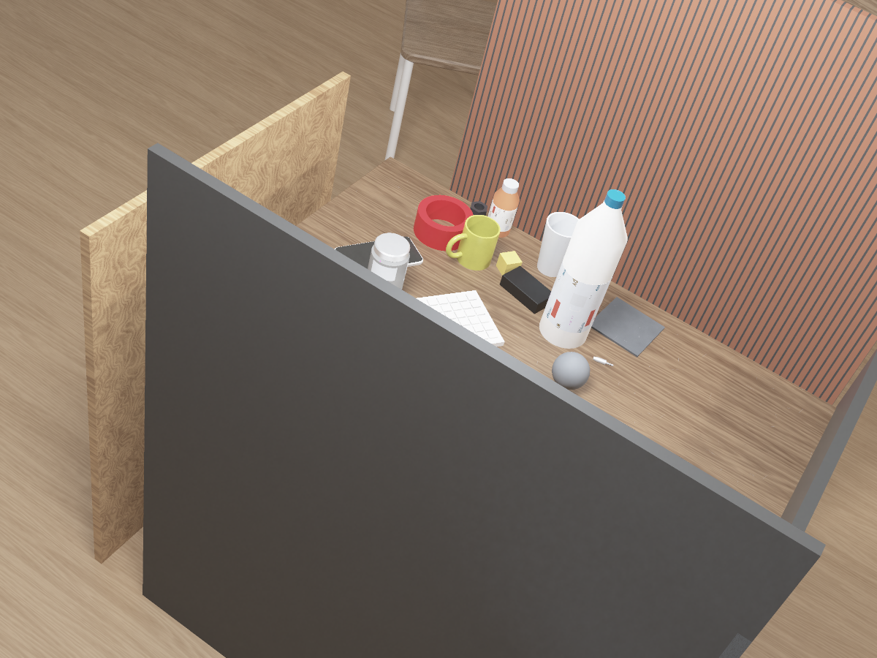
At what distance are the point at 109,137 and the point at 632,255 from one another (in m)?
1.785

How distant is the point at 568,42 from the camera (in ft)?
7.405

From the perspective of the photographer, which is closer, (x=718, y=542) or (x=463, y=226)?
(x=718, y=542)

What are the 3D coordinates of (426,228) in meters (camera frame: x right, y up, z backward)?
(-0.022, 0.186, -2.011)

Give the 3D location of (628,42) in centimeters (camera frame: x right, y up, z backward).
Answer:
(38.4, 57.6, -218.3)

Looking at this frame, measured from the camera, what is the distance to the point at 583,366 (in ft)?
5.918

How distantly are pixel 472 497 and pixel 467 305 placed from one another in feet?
1.580

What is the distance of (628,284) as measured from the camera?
250.5 centimetres

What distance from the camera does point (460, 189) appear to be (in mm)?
2630

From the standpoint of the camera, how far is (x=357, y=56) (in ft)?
13.094

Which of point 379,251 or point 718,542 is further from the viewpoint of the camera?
point 379,251

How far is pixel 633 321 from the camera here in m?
1.993

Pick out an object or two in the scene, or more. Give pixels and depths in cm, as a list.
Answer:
- mug (476, 243): 196.7 cm
- jar (390, 258): 182.0 cm

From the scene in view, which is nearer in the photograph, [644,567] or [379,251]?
[644,567]

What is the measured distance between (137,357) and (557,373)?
0.790 m

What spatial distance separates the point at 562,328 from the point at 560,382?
0.115 m

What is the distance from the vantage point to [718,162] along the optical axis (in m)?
2.215

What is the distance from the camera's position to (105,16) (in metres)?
3.850
